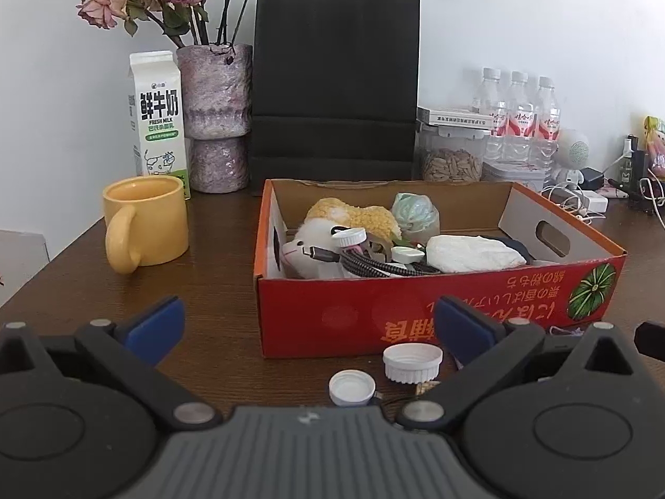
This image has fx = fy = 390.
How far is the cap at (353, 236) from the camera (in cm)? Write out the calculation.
Physical size ≈ 2.8 cm
Edge pixels: (334, 241), (366, 233)
Size in pixels = √((366 − 334)² + (241 − 233)²) = 33 px
Distance from the camera = focal length × physical size / size in pixels = 390 × 2.8 / 33 = 33.1 cm
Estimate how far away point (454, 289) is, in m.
0.256
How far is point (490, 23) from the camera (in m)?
0.626
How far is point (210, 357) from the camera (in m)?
0.271
